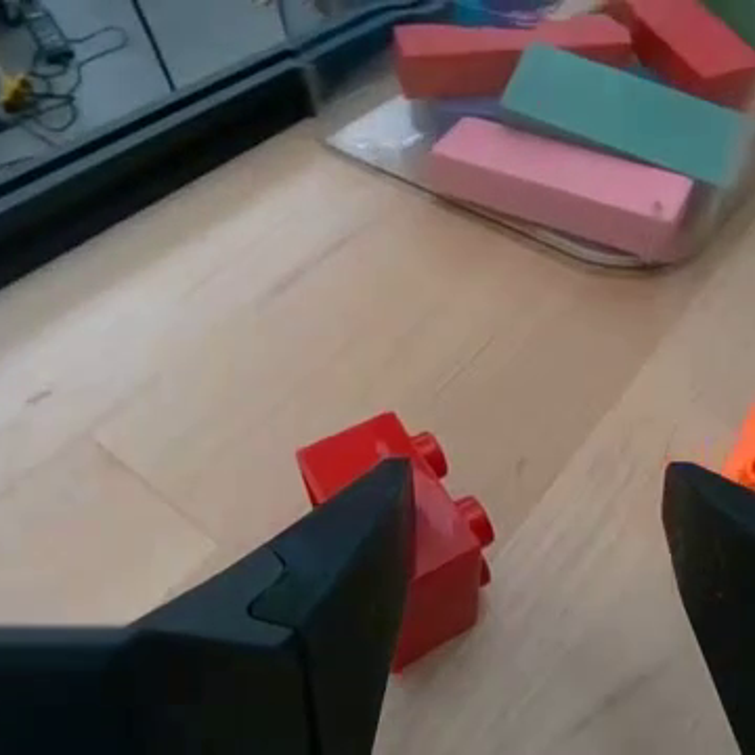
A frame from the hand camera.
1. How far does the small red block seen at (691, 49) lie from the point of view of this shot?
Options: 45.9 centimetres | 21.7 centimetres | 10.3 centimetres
21.7 centimetres
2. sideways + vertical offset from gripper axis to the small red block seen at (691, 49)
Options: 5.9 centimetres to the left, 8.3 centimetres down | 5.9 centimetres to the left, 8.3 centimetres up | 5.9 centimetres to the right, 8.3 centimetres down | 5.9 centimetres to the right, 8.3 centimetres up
5.9 centimetres to the right, 8.3 centimetres up
